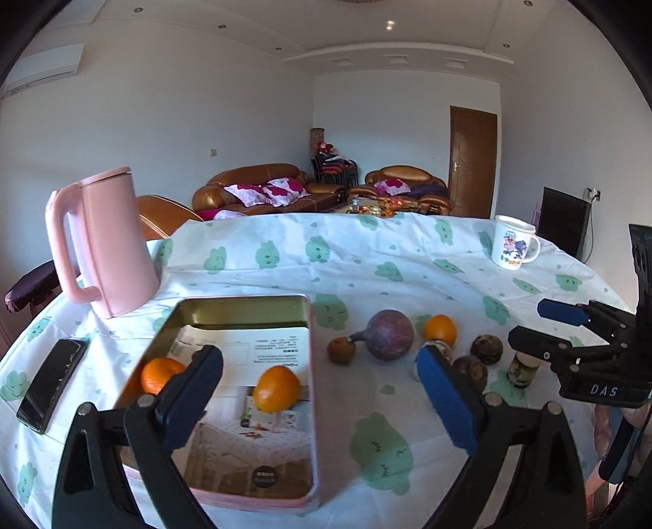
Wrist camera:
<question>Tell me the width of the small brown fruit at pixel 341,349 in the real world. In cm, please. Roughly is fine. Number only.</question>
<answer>3</answer>
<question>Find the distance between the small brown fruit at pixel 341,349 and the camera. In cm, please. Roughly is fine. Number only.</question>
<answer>22</answer>
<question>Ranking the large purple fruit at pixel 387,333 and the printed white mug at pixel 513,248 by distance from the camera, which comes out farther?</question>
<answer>printed white mug</answer>
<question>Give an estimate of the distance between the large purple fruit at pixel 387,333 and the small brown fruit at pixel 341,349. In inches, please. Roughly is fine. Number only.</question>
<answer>2</answer>
